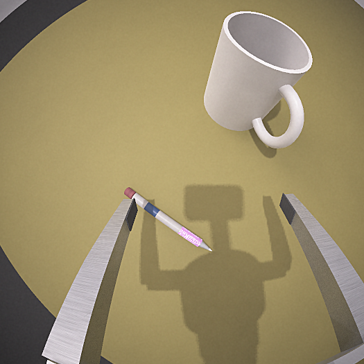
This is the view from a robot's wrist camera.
I'd like the distance from the camera to the mug at (254, 79). Give it in cm. A rough figure will do. Tell me briefly. The mug at (254, 79) sits about 11 cm away.
Estimate the camera's range to the pen at (166, 219). Give it in cm. A rough figure will do. Tell me briefly. 16 cm, roughly.
what depth is point (1, 223) at
Give it in cm. A rough figure will do. Tell me briefly. Estimated at 16 cm.
What's the distance from my viewpoint to point (287, 238), in cm? A rough figure will do. Tell me briefly. 17 cm from the camera.
Say the depth of point (183, 100). Give it in cm. A rough figure will do. Tell me briefly. It's 19 cm away.
what is distance between the mug at (254, 79) and the pen at (166, 219)
Give it in cm. A rough figure will do. Tell me briefly. I'd say 13 cm.
depth of point (32, 122)
Give it in cm. A rough figure will do. Tell me briefly. It's roughly 18 cm from the lens.
Next, the distance between point (194, 183) and point (1, 223). Give it in cm. A rough figure will do. Tell me briefly. Just about 25 cm.
